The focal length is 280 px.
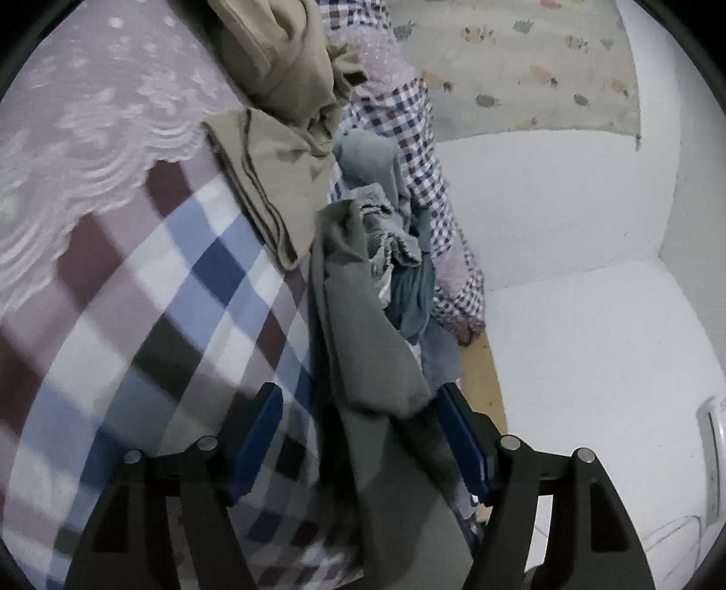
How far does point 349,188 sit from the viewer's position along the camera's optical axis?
454 mm

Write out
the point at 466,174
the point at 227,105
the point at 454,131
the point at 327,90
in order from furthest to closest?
the point at 466,174 > the point at 454,131 > the point at 327,90 > the point at 227,105

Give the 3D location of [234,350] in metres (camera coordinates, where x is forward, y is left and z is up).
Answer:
(0.118, 0.056, -0.016)

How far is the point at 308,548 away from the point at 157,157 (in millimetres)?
250

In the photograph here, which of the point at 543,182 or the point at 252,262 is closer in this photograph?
the point at 252,262

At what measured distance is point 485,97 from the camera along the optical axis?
2.893 ft

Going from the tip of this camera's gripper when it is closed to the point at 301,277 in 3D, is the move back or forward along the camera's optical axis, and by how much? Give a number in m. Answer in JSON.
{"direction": "forward", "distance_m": 0.054}

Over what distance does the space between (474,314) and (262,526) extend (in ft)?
4.336

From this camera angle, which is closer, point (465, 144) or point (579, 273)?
point (465, 144)

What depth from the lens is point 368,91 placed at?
0.556 metres

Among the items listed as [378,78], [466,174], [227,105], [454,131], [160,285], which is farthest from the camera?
[466,174]

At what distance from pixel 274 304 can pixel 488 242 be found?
1.627 meters

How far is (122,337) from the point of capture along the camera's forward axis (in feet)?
0.221

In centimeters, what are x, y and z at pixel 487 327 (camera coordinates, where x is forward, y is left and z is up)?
(161.1, -81.1, -7.8)

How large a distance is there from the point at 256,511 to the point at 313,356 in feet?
0.362

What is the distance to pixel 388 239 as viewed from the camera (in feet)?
1.252

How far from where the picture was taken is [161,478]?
0.188ft

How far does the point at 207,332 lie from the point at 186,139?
0.293ft

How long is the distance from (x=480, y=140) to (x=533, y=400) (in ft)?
4.424

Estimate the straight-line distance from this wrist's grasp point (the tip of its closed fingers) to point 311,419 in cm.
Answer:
6.6

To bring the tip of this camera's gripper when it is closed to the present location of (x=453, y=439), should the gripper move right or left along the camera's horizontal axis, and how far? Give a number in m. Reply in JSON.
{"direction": "right", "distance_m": 0.035}

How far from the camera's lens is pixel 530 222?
53.47 inches

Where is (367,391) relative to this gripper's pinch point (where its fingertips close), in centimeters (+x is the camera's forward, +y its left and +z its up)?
(1.2, -0.5, -0.5)

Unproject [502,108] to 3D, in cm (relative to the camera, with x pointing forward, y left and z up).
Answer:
(90.5, -68.2, 97.2)

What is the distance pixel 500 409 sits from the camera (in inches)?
48.47

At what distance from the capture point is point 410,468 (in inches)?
5.00

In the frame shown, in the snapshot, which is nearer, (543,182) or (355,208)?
(355,208)
